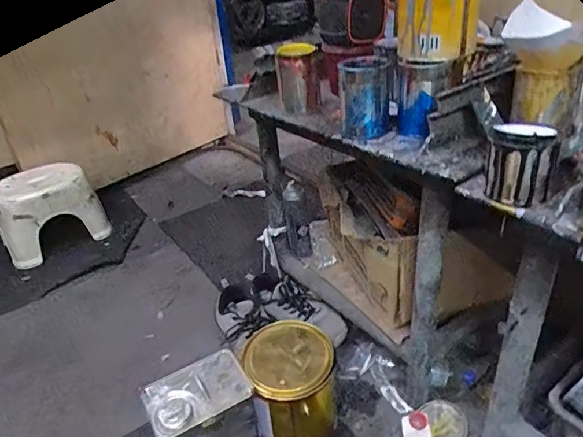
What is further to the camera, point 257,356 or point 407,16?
point 257,356

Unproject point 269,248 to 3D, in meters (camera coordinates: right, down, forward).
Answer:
(-0.053, 0.073, 1.092)

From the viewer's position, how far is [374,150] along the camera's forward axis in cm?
63.3

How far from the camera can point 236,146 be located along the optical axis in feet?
6.964

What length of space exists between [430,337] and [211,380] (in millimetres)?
379

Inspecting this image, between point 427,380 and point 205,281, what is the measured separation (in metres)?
0.646

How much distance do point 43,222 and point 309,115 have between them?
1.039 m

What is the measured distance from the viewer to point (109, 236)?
158.5 cm

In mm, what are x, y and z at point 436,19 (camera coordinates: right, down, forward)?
(189, -258, 594)

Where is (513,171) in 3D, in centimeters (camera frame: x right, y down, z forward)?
(23.8, -5.1, 49.1)

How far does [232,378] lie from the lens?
721 mm

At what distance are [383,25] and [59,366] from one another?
44.96 inches

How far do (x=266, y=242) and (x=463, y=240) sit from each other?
18.04 inches

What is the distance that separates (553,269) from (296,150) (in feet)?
4.619

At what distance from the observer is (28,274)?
57.29 inches

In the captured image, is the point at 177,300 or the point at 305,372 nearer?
the point at 305,372

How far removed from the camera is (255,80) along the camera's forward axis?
0.904 meters

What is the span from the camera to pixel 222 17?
1.943 metres

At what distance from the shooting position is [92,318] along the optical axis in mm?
1252

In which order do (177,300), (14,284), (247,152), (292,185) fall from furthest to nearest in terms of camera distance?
1. (247,152)
2. (14,284)
3. (177,300)
4. (292,185)

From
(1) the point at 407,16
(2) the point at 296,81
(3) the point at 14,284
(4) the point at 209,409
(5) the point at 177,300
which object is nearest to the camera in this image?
(1) the point at 407,16

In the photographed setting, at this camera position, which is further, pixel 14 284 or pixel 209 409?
pixel 14 284

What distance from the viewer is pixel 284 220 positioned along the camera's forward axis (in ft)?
3.477
